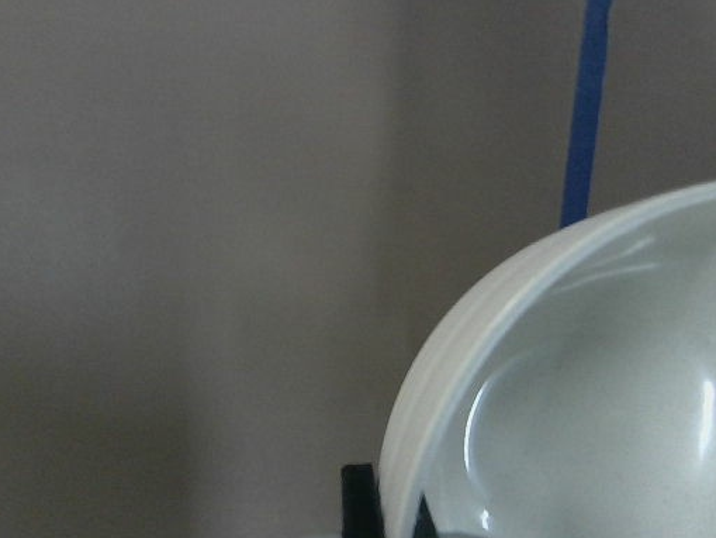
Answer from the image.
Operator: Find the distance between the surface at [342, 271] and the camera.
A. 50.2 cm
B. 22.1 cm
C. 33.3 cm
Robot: B
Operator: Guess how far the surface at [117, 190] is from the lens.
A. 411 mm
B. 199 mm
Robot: B
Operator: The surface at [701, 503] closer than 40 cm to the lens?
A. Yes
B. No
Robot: A
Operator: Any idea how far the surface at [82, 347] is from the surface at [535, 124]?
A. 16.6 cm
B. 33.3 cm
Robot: A
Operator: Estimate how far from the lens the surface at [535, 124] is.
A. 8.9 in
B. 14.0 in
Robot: A
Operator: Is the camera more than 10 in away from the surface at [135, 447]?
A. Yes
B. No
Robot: B
